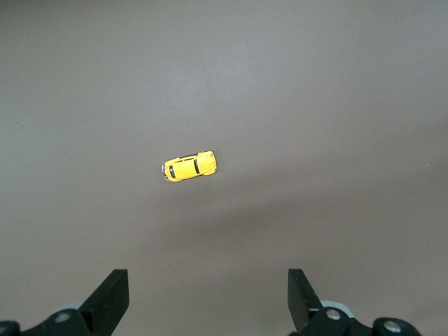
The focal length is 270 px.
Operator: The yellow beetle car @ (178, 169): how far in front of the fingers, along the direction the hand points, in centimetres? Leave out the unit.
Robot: 37.5
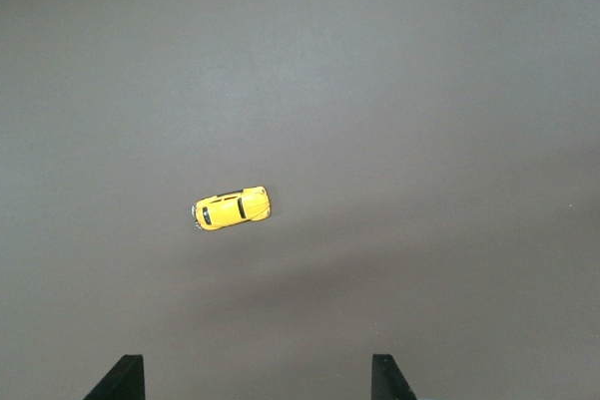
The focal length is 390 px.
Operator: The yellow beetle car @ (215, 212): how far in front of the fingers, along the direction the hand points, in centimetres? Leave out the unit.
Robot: 37.5
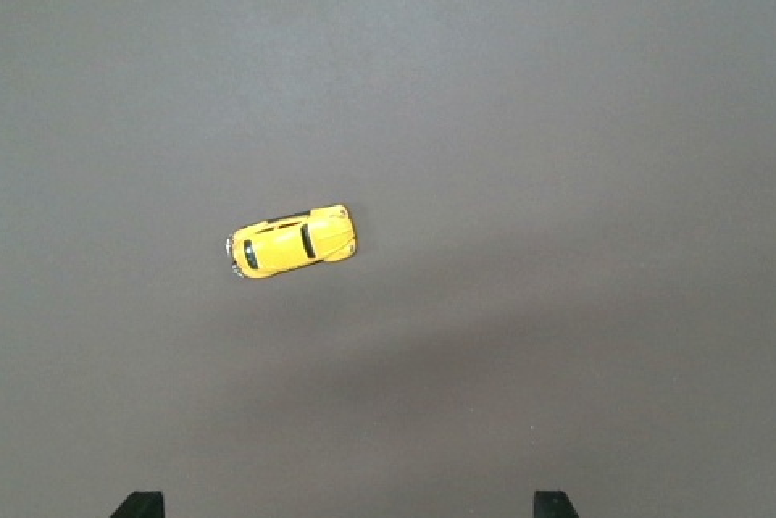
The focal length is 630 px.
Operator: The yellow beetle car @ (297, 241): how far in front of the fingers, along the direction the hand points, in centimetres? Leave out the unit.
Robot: 36.5
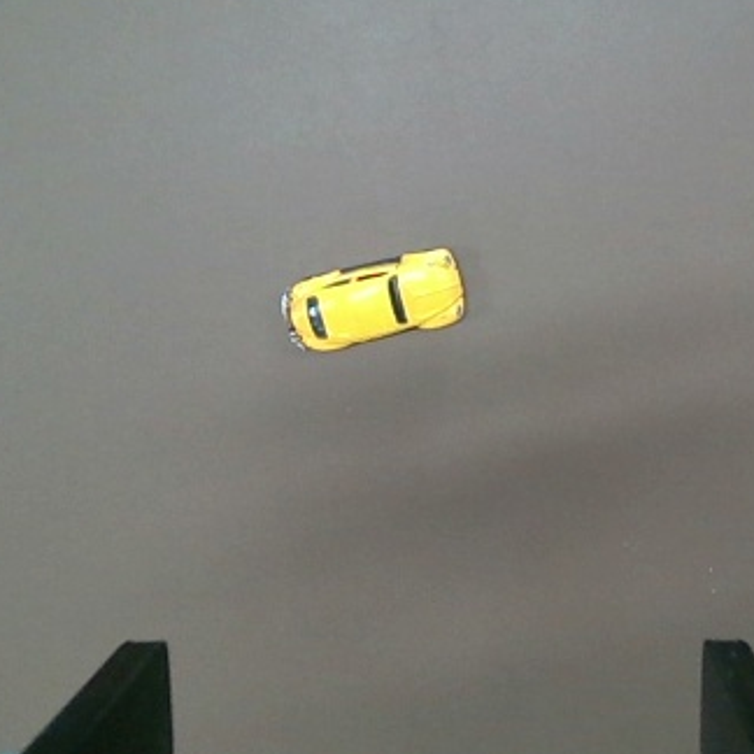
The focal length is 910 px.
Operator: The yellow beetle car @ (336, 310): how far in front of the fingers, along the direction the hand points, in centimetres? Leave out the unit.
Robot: 37.5
